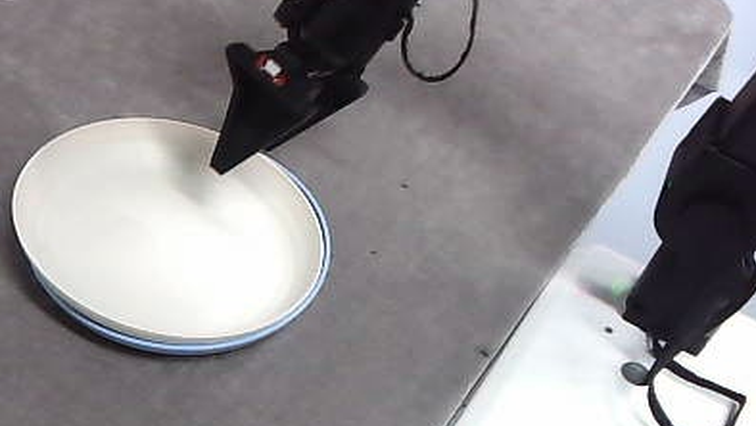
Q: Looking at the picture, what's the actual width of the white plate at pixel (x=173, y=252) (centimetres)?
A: 20.0
